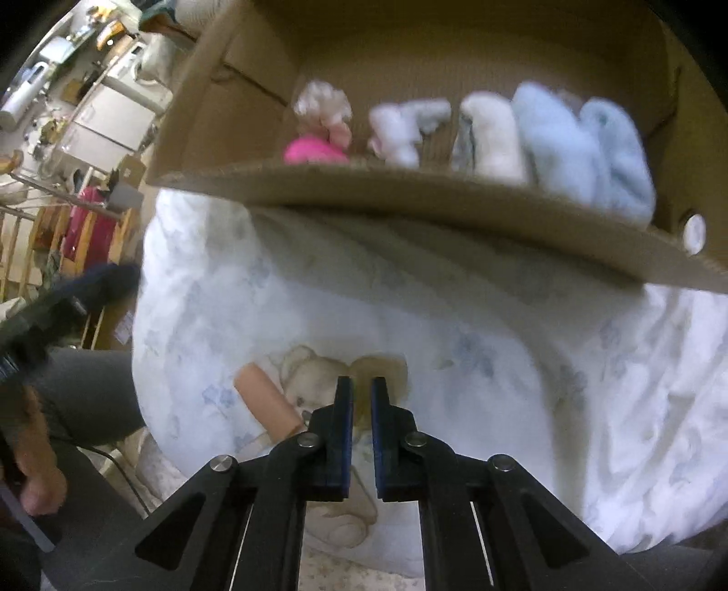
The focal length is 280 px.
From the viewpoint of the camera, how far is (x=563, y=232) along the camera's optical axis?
70 millimetres

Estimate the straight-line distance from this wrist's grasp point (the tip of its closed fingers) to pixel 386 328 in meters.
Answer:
0.036

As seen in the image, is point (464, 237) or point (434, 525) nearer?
point (434, 525)

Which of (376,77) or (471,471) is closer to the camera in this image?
(471,471)

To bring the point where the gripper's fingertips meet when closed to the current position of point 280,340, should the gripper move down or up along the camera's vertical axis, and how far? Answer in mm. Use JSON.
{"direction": "up", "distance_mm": 21}

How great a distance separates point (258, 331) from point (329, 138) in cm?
13.4

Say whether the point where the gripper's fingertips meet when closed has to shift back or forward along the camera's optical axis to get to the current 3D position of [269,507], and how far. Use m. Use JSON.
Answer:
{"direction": "back", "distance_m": 0.078}

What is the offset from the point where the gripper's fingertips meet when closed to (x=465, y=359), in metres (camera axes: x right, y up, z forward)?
(0.050, 0.015, 0.002)

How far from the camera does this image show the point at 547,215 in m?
0.059

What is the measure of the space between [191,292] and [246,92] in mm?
169

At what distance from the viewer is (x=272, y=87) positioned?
0.159 meters

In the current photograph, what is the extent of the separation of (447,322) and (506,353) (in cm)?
3.5

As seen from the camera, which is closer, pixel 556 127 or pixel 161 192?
pixel 556 127

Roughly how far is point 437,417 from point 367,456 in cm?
4.4

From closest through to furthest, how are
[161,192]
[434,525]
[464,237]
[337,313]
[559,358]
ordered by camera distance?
1. [434,525]
2. [559,358]
3. [464,237]
4. [337,313]
5. [161,192]

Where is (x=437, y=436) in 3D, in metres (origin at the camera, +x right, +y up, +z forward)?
(0.039, -0.062, 0.130)

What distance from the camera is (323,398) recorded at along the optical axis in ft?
0.506

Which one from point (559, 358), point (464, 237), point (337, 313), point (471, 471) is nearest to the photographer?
point (471, 471)

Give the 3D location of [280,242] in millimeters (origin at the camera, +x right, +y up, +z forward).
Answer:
(-55, 49, 177)

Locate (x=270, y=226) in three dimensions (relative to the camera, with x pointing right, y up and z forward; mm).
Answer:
(-63, 62, 181)

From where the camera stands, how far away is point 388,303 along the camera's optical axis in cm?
14.8

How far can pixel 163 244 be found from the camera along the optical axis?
0.236 meters

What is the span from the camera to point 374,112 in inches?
5.18

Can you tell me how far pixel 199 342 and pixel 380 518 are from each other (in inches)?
7.16

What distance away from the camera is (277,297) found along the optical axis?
0.569 ft

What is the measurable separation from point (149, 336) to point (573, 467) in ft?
1.160

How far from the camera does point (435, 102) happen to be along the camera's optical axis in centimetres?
13.0
